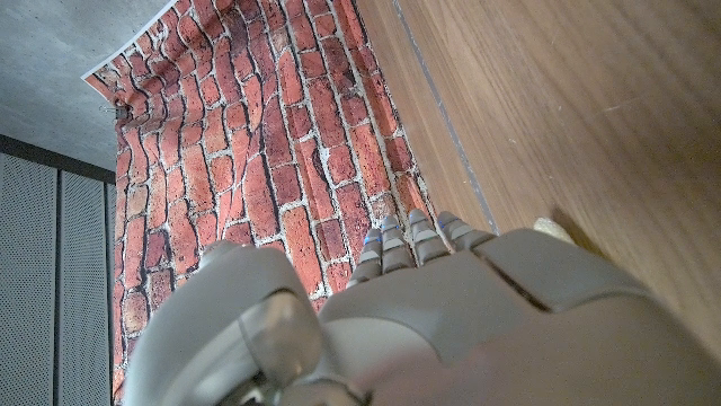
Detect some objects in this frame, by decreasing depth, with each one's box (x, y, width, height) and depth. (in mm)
red brick-print curtain: [87, 0, 346, 403]; 630 mm
beige object: [533, 218, 43, 27]; 166 mm

